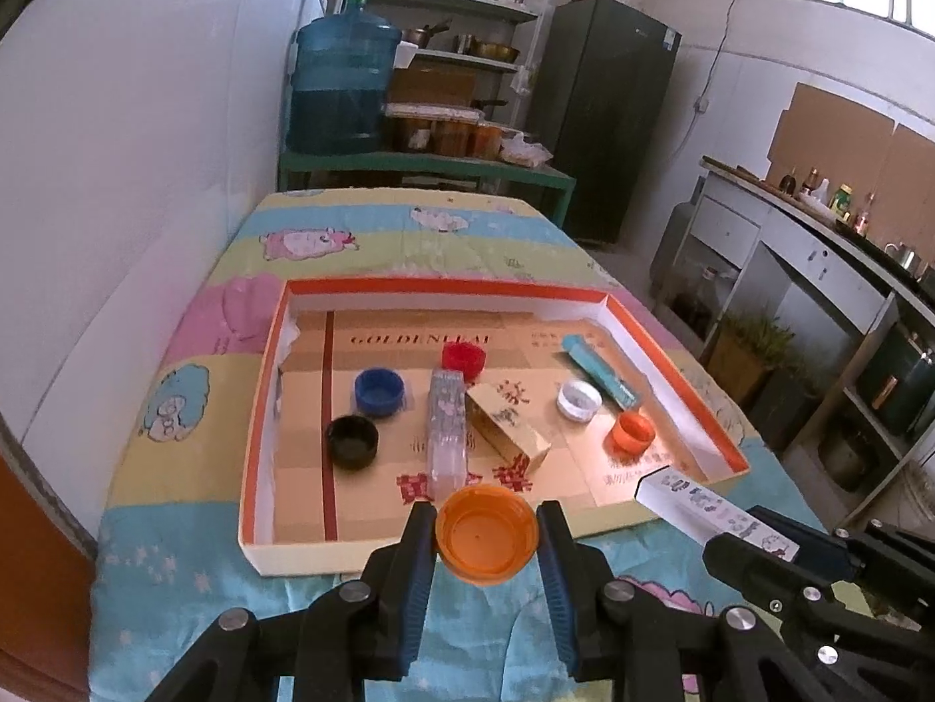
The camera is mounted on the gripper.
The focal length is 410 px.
> Sliding the camera sideways to get the shallow tray @ (257, 409) out of the shot quickest, which way should it move, right or left?
right
> If this photo were printed on thin paper and viewed from the printed side, on which side would the shallow tray @ (257, 409) be: left or right?
left
